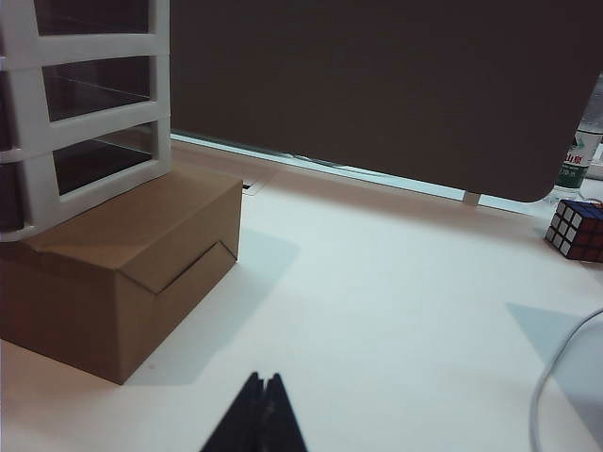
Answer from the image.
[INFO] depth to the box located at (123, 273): 10.1 inches
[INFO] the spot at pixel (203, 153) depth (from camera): 28.3 inches
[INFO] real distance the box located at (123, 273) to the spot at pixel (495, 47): 21.3 inches
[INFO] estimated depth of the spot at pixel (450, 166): 25.8 inches
